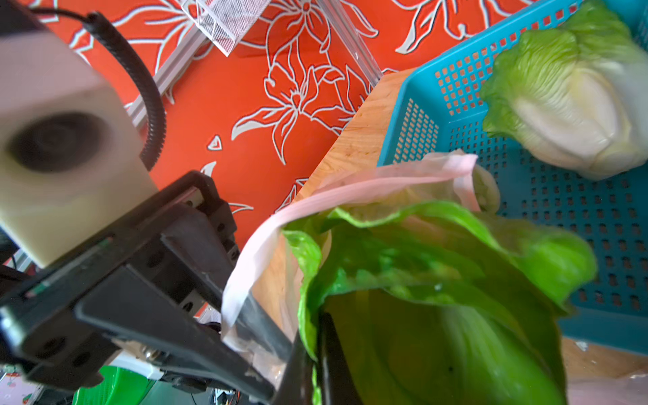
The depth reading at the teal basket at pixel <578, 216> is 8.9 in.
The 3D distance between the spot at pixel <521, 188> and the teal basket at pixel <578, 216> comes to 2.3 in.
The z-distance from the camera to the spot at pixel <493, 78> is 12.1 in.
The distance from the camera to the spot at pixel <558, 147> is 8.5 in.
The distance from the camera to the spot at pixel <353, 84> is 29.0 in.
